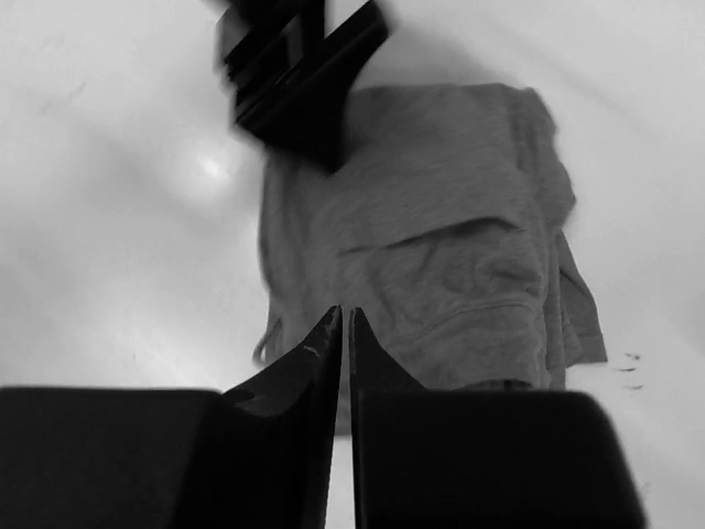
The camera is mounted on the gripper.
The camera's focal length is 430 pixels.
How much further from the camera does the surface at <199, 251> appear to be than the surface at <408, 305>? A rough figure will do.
5 centimetres

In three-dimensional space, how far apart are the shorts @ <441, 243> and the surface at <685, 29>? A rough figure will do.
27 centimetres

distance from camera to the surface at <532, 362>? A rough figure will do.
27 centimetres

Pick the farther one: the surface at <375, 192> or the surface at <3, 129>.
the surface at <3, 129>

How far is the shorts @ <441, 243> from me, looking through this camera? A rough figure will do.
30 centimetres

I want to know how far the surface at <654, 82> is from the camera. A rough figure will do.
34 centimetres

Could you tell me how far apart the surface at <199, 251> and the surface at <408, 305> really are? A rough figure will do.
17 centimetres

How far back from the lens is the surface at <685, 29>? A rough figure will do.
34 centimetres

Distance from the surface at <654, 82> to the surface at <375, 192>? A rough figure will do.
24 centimetres

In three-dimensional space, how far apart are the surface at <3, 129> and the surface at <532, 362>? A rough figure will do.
45 centimetres

